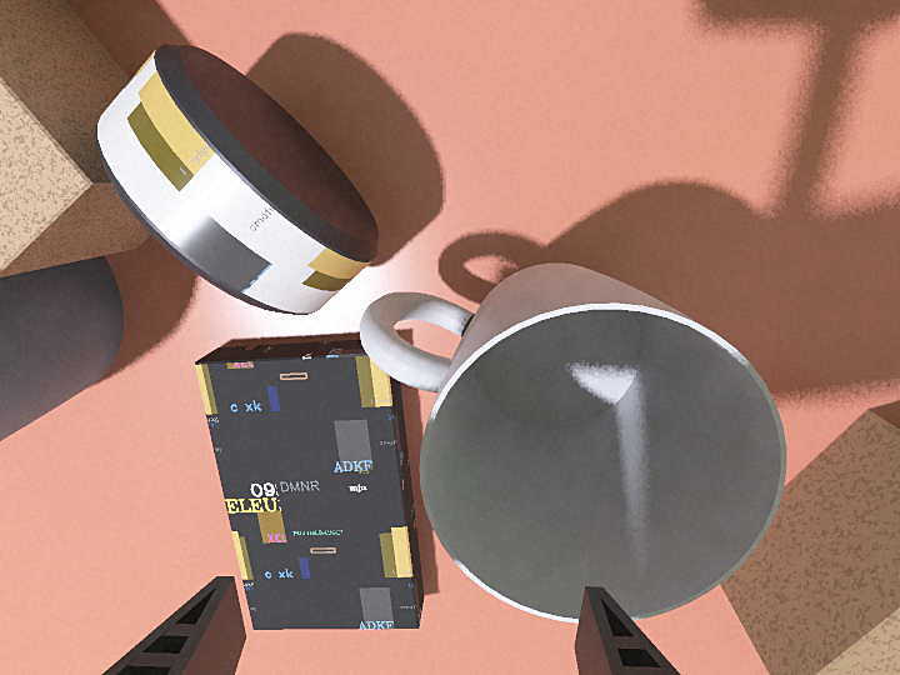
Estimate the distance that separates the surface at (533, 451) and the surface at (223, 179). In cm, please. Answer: 14.5
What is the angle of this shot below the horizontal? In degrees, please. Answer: 73
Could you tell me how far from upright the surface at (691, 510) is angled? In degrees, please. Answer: 3
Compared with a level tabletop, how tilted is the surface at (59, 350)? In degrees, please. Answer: 88
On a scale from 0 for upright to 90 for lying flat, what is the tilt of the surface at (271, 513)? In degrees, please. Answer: 90
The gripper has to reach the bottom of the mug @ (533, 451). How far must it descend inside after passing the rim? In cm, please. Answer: 9.7
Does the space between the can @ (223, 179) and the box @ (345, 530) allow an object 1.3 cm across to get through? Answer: Yes.
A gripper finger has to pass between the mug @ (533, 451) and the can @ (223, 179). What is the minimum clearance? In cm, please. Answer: 1.1
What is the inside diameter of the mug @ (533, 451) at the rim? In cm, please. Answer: 8.2
